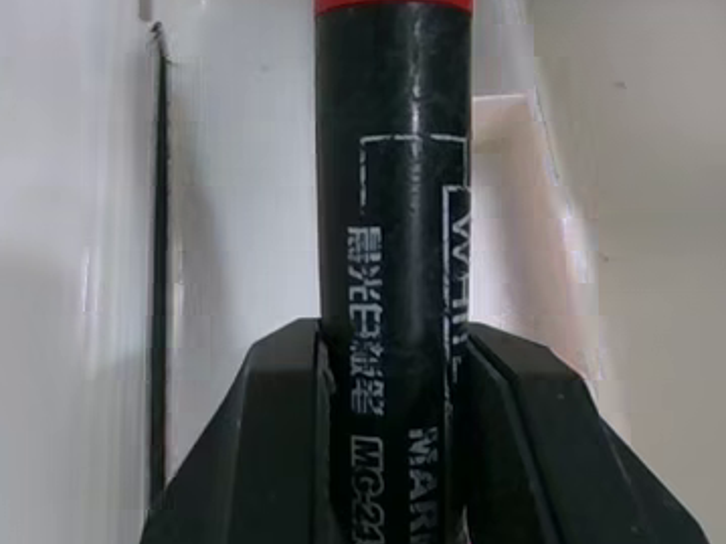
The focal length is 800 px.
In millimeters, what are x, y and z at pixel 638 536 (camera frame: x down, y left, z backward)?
(21, -22, -65)

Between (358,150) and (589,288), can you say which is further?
(589,288)

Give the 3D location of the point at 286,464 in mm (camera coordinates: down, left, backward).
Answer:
(17, 7, -71)

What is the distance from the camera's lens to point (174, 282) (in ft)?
0.536

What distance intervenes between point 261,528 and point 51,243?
95 millimetres

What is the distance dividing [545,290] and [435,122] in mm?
86

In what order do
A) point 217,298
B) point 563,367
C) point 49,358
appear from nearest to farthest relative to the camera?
point 563,367 < point 49,358 < point 217,298

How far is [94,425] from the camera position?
0.138 meters

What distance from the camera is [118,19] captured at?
0.585 ft

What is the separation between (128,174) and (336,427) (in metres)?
0.096

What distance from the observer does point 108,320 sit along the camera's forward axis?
0.483 ft

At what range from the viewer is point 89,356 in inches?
5.57

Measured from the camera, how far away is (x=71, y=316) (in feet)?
0.462

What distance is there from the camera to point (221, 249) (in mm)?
170

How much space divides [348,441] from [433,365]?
0.013 metres

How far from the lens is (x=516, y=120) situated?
0.598 feet

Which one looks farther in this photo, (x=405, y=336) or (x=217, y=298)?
(x=217, y=298)

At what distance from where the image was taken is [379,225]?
8.9cm

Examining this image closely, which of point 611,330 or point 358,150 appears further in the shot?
point 611,330

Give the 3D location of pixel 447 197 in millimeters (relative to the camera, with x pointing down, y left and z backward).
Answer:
(-8, -9, -91)

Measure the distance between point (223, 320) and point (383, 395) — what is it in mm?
82

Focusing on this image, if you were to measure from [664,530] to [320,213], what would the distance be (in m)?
0.050

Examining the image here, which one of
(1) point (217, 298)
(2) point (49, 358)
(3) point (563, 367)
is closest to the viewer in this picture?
(3) point (563, 367)
